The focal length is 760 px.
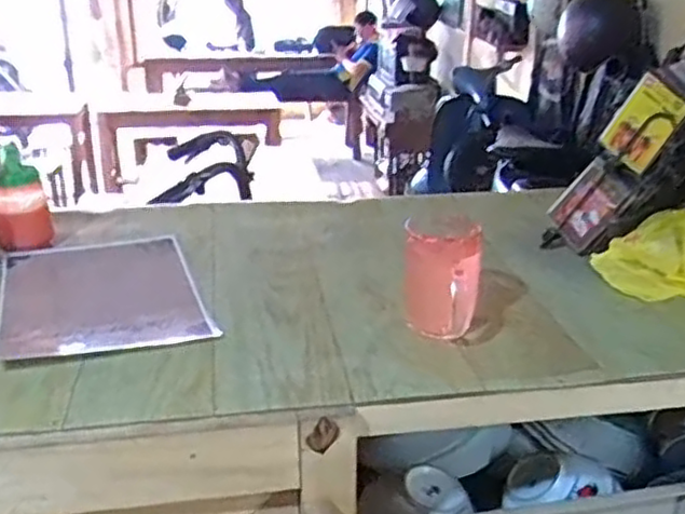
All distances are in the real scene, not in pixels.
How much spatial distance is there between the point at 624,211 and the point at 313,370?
1.500ft

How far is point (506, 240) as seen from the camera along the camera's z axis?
101.5 cm

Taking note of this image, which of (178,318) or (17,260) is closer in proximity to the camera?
(178,318)

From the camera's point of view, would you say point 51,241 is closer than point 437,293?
No

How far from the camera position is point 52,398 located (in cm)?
67.6

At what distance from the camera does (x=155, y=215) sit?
41.67 inches

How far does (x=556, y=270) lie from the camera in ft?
3.069

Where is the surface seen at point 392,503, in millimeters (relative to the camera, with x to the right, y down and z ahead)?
(55, 274, 836)

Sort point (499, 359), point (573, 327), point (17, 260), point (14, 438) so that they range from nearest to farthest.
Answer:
point (14, 438) < point (499, 359) < point (573, 327) < point (17, 260)

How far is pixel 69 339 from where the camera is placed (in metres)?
0.756

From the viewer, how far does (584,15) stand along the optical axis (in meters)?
2.450

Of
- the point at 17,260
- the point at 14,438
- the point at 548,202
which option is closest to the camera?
the point at 14,438

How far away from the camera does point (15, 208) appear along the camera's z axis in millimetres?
928

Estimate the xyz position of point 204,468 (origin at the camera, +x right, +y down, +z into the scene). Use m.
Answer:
(-0.119, 0.182, 0.659)

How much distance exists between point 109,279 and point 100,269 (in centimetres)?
3.9

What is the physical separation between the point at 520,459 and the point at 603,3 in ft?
6.354

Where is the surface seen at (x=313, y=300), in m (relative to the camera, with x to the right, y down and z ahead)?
(-0.032, 0.049, 0.850)

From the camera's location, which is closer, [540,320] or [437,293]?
[437,293]

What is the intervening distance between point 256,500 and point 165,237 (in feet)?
1.357

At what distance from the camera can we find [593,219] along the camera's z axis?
935 mm

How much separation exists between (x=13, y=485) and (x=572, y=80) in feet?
7.987

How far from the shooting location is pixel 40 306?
82.7 cm

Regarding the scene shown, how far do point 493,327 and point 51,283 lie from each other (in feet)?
1.660
